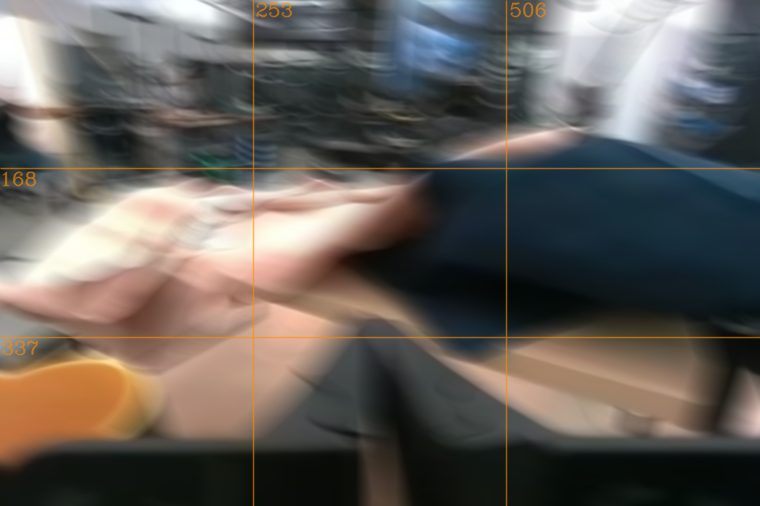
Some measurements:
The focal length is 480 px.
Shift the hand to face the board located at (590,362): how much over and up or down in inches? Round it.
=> right: 4 inches / down: 2 inches
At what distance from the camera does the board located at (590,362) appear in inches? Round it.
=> 8 inches
